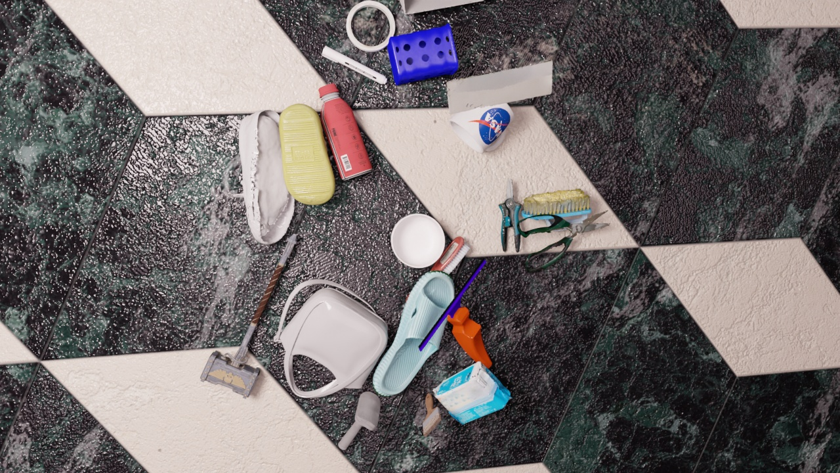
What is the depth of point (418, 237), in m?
1.149
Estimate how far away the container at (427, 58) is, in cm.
113.3
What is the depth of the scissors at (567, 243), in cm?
121.1
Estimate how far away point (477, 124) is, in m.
1.119
